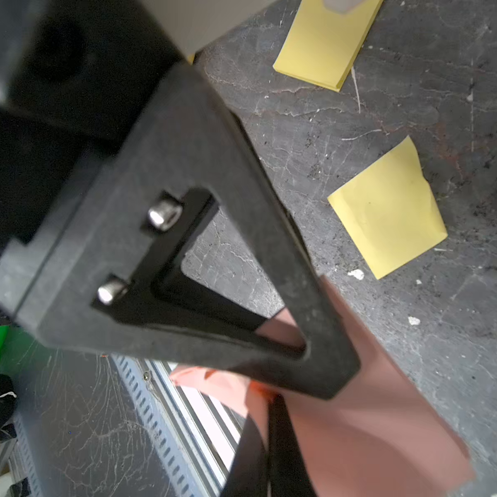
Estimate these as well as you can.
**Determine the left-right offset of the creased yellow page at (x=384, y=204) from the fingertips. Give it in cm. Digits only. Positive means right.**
9

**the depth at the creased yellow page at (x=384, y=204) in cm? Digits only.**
22

